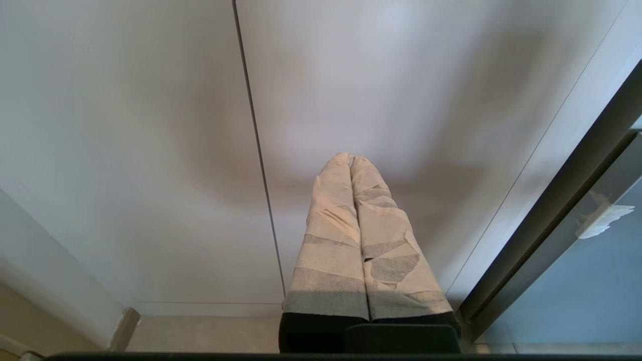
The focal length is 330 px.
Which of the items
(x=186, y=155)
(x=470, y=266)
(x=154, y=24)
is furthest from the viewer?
(x=470, y=266)

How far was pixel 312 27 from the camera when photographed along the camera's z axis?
0.393 metres

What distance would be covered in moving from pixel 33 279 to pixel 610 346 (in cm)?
156.4

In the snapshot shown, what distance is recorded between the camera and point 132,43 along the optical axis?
0.400 m

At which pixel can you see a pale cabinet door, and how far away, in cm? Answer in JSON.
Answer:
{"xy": [126, 150], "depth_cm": 52.5}

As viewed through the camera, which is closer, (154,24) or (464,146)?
(154,24)

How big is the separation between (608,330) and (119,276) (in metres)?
1.401

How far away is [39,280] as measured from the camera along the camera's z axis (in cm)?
67.6

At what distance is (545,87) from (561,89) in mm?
26

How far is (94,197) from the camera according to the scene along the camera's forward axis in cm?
60.6

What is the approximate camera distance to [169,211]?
64.7 cm

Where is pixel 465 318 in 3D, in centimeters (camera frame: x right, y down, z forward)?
(44.2, 42.9, 101.7)

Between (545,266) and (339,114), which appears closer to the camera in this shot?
(339,114)

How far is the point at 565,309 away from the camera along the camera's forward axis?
0.834m

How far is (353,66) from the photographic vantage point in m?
0.431

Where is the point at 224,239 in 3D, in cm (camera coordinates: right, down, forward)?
(-22.3, 12.7, 72.7)

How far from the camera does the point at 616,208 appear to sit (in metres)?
0.526

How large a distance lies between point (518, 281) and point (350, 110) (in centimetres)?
63.0
